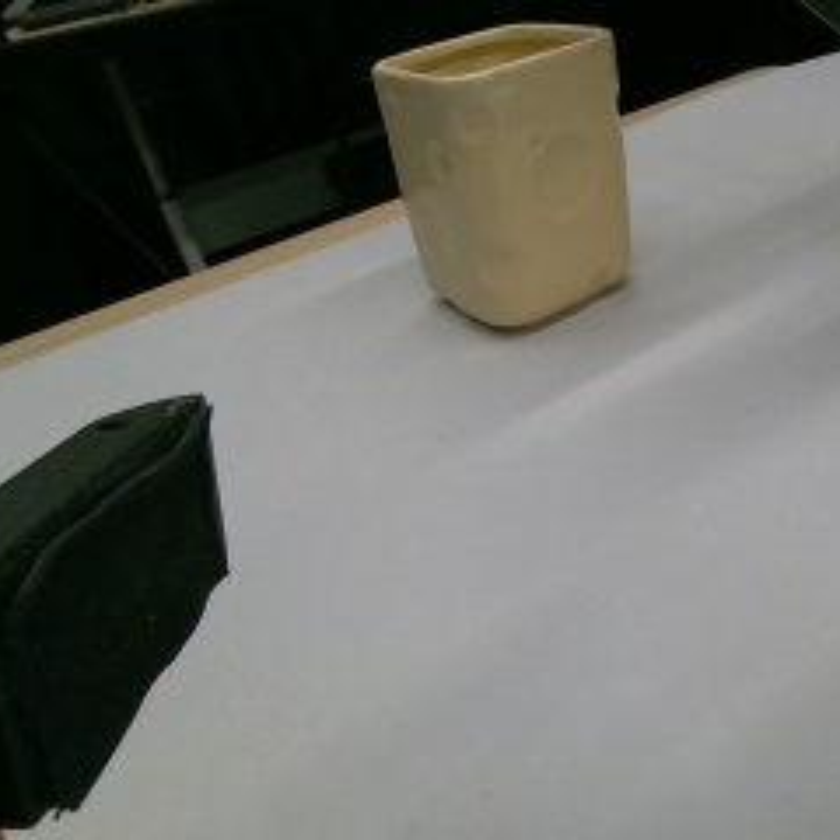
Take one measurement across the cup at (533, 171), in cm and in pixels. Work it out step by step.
Physical size ≈ 9.8 cm
Opposite edges: (404, 200), (622, 152)
Apparent size = sqrt((622 - 404)^2 + (200 - 152)^2) = 223 px
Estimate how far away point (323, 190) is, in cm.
181.6
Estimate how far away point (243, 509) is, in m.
0.268
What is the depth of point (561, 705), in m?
0.187
